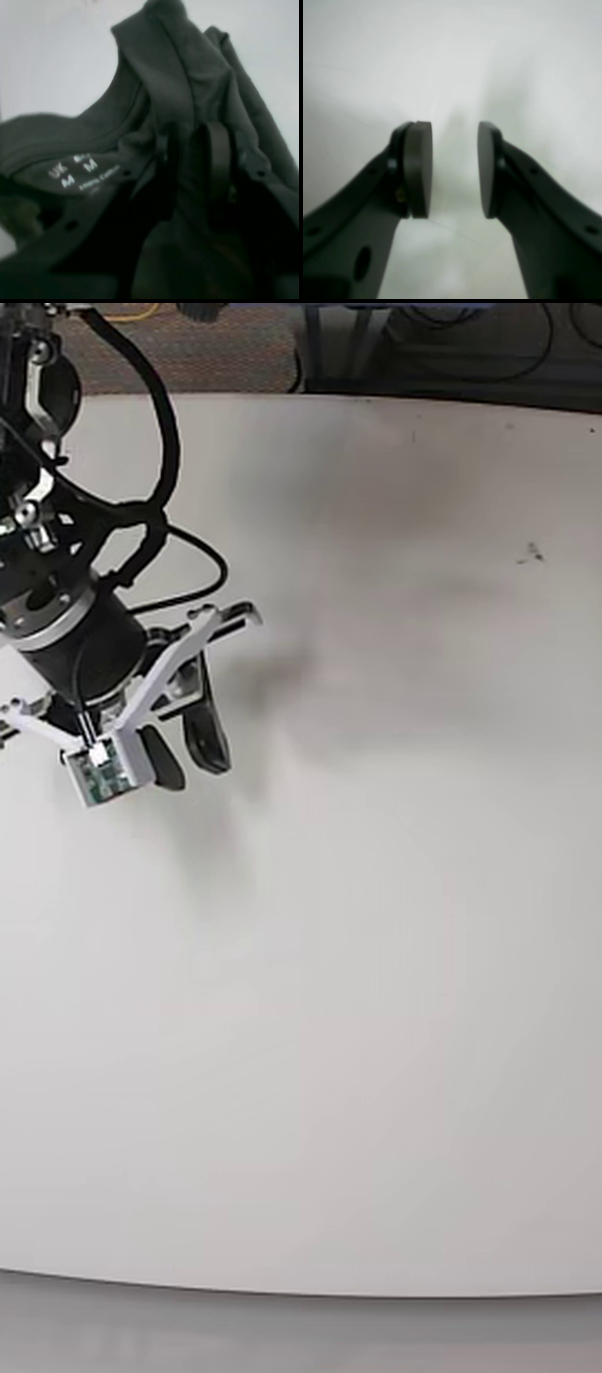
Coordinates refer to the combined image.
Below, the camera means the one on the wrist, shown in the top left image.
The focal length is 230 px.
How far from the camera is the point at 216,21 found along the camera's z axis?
136 millimetres

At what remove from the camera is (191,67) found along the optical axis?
0.128m

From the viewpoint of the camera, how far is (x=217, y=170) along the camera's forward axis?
86 millimetres

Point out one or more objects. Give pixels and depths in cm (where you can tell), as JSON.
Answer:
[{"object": "neck label", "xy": [80, 173]}, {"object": "t-shirt", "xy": [176, 71], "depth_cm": 13.1}]

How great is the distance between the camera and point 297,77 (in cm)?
10.3

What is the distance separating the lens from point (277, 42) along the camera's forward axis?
0.361 feet

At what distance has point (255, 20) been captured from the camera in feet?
0.390

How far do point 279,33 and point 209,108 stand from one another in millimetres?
55

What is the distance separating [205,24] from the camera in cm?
14.2

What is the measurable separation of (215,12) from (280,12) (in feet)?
0.132

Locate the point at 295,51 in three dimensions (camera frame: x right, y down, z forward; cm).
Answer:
(7.5, -5.1, 10.4)

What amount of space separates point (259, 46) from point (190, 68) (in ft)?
0.133

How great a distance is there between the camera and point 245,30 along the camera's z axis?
123 mm

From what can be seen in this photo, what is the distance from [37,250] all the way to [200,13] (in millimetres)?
155

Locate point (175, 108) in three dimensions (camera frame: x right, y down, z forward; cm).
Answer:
(1.5, -2.3, 12.6)
